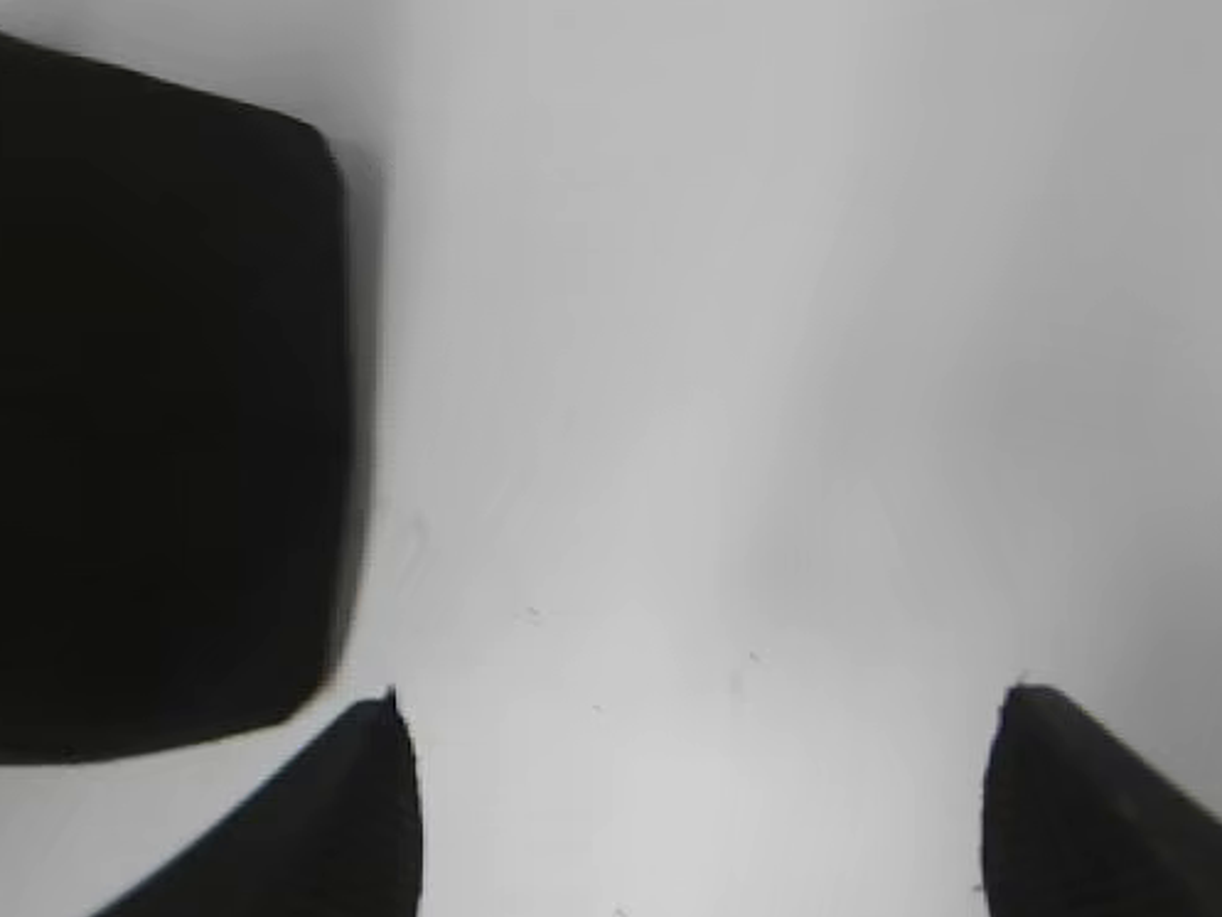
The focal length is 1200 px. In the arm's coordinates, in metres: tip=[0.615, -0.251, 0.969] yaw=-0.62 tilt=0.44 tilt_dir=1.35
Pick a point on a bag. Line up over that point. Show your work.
Bag: at (121, 389)
Spot straight below the gripper: (824, 630)
Offset right in the picture ~ -0.131 m
Offset up in the picture ~ 0.053 m
Picture right, in the arm's axes = (cos(yaw), sin(yaw)) = (cos(-0.62), sin(-0.62)) = (0.814, -0.581)
Picture up, in the arm's axes = (-sin(yaw), cos(yaw)) = (0.581, 0.814)
Move = offset right * picture right + offset up * picture up = -0.131 * (0.814, -0.581) + 0.053 * (0.581, 0.814) = (-0.076, 0.119) m
Target = tip + move = (0.615, -0.251) + (-0.076, 0.119) = (0.539, -0.132) m
Length of the move = sqrt((-0.076)**2 + 0.119**2) = 0.141 m
Already lined up (within 0.02 m)? 0.141 >= 0.02, so no
